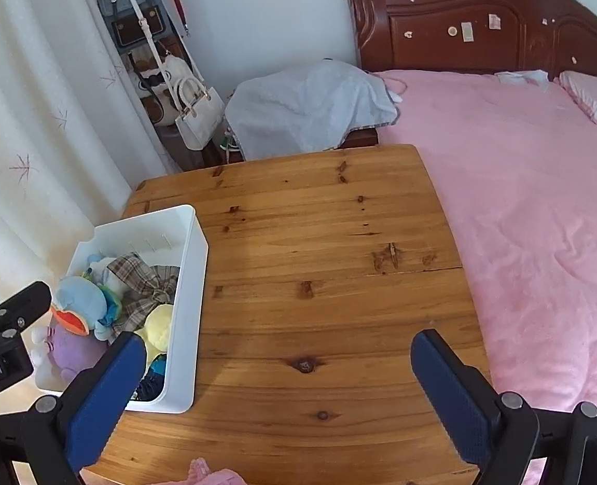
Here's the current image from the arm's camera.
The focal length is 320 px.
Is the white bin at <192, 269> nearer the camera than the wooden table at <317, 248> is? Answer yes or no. Yes.
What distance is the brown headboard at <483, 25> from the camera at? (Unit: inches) Approximately 33.4 inches.
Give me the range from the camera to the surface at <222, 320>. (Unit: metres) Approximately 0.424 metres.
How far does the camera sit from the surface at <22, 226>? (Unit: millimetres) Approximately 389 millimetres.
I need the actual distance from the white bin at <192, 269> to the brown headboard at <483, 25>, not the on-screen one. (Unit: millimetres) Approximately 1281 millimetres.
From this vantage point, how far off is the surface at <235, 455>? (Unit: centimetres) Approximately 30.9 centimetres.
